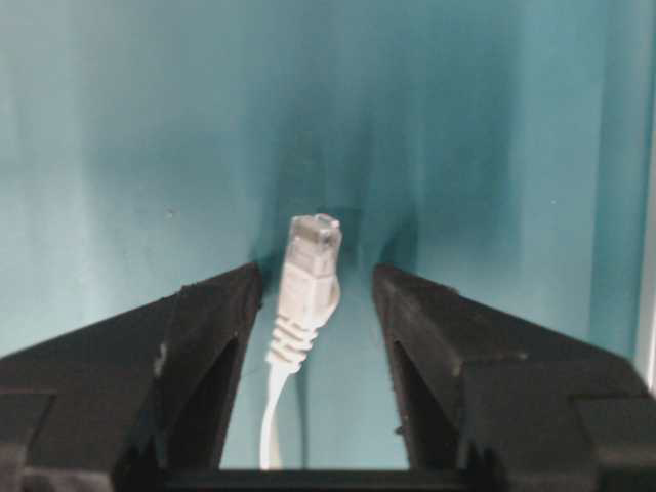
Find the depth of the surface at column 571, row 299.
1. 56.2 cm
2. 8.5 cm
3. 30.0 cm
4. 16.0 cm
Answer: 4
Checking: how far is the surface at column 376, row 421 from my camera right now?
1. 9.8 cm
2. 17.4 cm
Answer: 2
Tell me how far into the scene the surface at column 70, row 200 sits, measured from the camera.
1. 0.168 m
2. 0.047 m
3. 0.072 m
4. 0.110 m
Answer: 1
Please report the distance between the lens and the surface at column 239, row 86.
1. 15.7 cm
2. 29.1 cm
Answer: 1
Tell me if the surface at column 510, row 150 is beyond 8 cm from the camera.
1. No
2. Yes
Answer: 2
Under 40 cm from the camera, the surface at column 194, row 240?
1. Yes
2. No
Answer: 1
